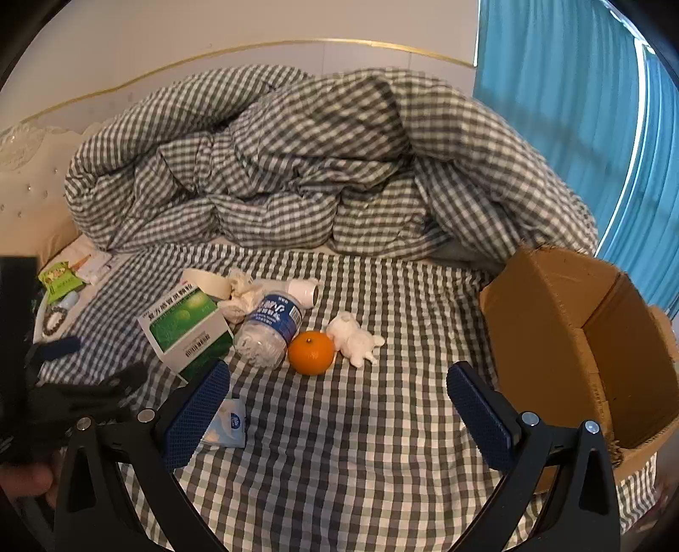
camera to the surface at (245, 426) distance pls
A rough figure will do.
242 millimetres

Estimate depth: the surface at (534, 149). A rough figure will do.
277 millimetres

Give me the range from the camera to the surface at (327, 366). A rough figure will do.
298 millimetres

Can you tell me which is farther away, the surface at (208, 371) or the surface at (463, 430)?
the surface at (463, 430)

